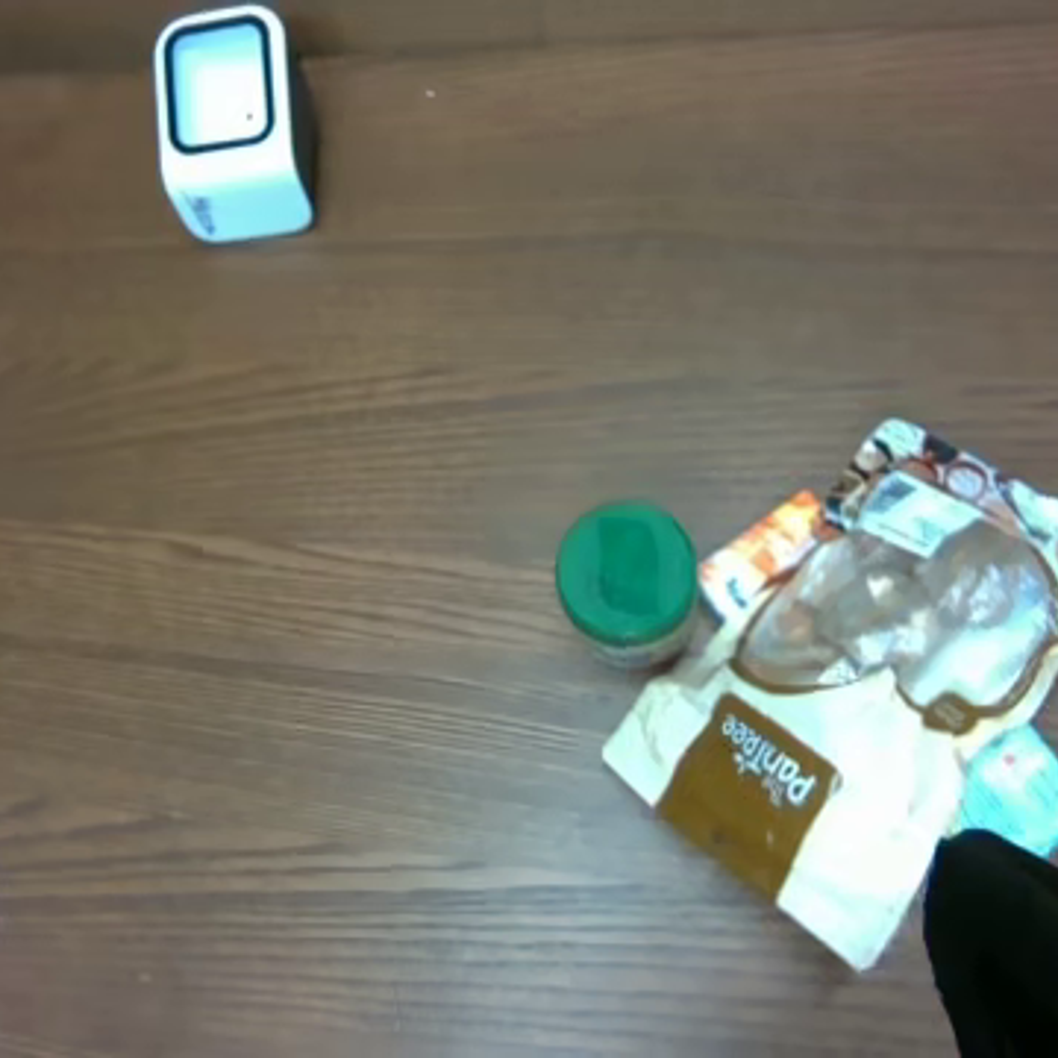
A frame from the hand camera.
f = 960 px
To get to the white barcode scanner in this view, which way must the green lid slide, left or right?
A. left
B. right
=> A.
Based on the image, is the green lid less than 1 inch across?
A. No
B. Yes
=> A.
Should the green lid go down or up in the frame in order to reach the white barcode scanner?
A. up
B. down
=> A.
